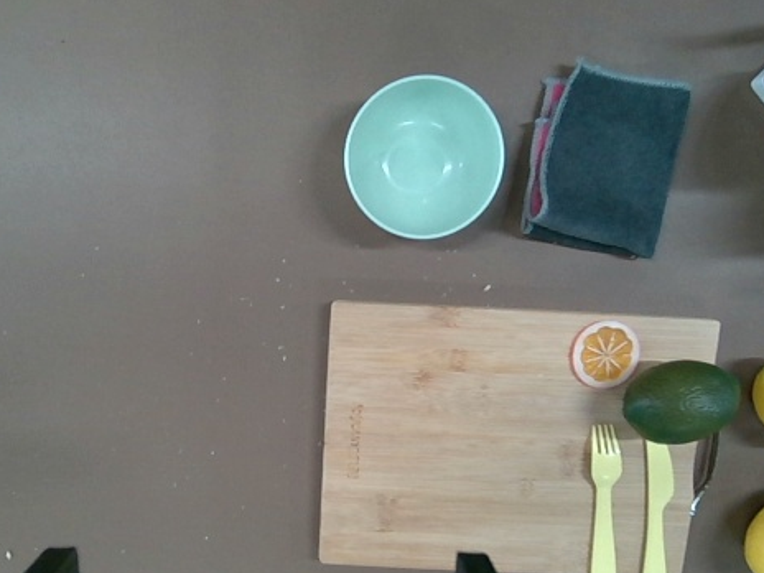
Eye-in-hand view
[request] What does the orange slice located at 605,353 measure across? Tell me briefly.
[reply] The orange slice located at 605,353: about 5.7 cm.
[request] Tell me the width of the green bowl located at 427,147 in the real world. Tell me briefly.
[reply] 11.8 cm wide.
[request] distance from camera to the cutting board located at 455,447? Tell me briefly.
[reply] About 55.3 cm from the camera.
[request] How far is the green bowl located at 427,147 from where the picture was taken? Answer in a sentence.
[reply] It's about 50.7 cm away.
